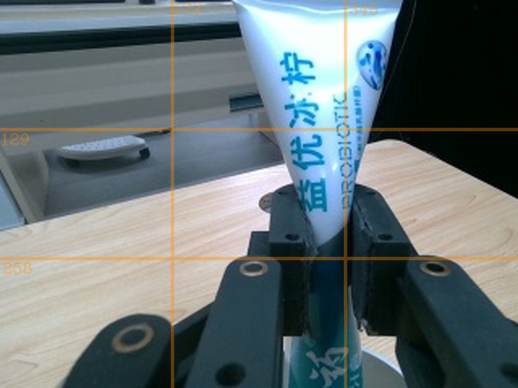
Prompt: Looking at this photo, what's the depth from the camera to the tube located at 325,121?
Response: ~0.081 m

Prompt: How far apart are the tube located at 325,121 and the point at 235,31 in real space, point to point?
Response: ~1.015 m

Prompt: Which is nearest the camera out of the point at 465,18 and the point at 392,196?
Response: the point at 392,196

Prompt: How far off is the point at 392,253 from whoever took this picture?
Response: ~0.074 m

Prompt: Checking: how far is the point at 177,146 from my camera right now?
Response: ~2.057 m

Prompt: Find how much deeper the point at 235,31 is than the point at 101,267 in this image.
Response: ~0.664 m

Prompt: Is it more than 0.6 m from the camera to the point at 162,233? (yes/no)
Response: no

